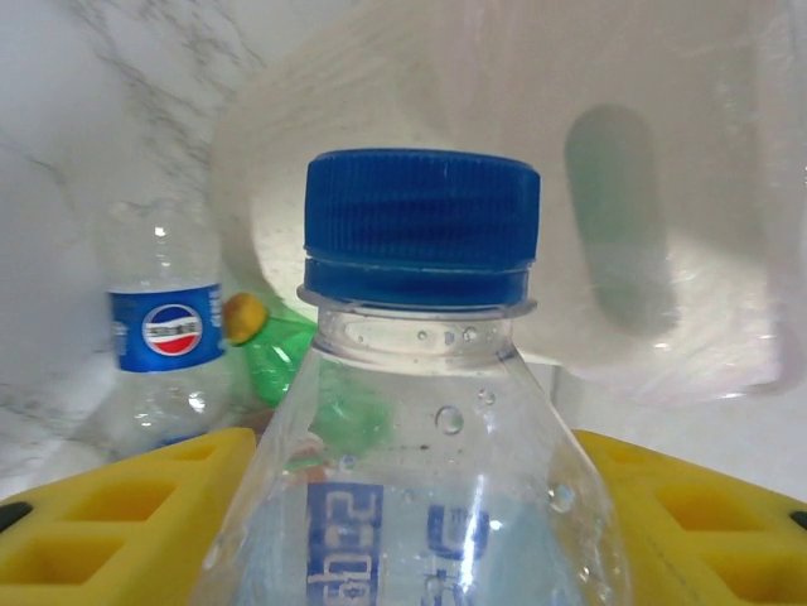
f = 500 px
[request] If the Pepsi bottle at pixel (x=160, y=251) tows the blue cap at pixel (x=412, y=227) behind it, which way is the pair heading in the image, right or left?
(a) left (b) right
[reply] (a)
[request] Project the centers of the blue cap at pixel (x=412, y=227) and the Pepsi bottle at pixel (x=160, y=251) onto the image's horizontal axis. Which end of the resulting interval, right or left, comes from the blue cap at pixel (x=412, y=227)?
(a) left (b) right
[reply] (b)
